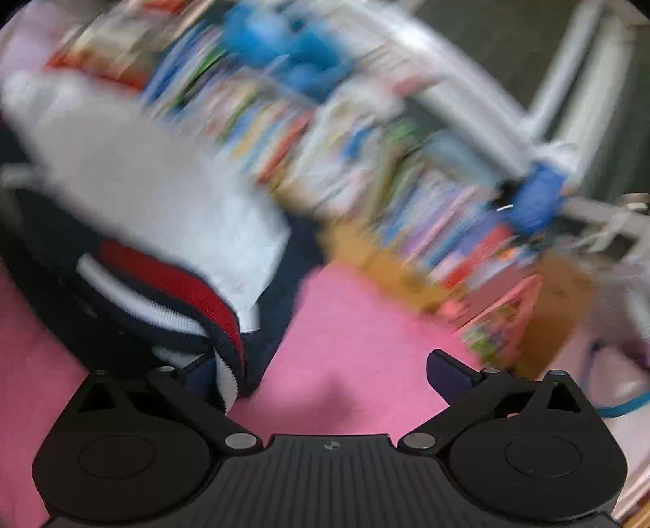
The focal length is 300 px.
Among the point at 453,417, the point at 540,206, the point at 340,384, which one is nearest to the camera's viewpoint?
the point at 453,417

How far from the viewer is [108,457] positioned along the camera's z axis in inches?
1.61

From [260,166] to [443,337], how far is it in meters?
0.49

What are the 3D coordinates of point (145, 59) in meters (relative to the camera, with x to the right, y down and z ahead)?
(-0.383, -0.454, 0.412)

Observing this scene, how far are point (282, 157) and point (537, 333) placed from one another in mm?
621

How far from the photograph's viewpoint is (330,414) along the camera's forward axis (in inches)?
9.66

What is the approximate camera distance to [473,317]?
0.53m

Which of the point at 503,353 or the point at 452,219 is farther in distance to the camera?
the point at 452,219

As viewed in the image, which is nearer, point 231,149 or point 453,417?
point 453,417

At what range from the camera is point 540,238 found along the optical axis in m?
0.61

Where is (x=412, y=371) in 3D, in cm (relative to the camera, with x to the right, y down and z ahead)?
(12.1, 13.6, 43.2)

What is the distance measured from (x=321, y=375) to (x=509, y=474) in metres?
0.26

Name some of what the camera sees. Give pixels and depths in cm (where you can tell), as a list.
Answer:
- striped hem (219, 309)
- wooden box (561, 301): 48.2 cm

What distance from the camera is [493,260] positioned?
0.63 meters

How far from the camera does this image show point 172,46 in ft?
1.42

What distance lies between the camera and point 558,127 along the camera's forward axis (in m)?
0.68

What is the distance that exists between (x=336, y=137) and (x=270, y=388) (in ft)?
1.79

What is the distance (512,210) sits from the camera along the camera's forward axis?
24.83 inches
